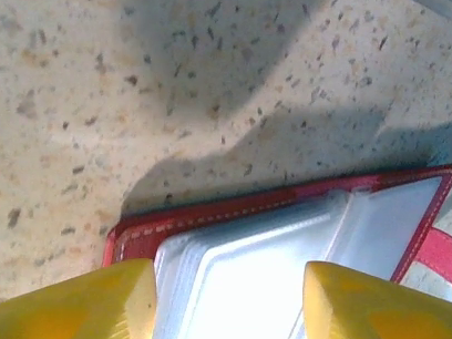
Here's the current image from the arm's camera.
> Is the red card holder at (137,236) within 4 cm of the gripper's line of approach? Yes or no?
Yes.
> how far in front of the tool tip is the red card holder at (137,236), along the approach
0.3 in.
